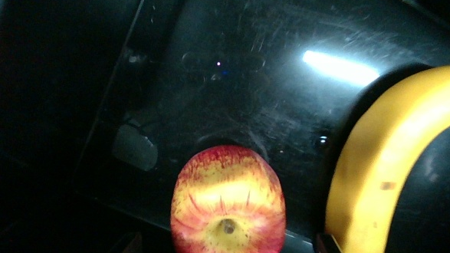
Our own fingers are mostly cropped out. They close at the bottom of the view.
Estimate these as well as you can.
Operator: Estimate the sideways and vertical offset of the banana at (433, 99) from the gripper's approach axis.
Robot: right: 11.8 cm, then up: 8.4 cm
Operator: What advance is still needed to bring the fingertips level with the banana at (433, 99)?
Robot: 1.5 cm
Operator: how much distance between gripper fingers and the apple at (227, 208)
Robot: 3.4 cm
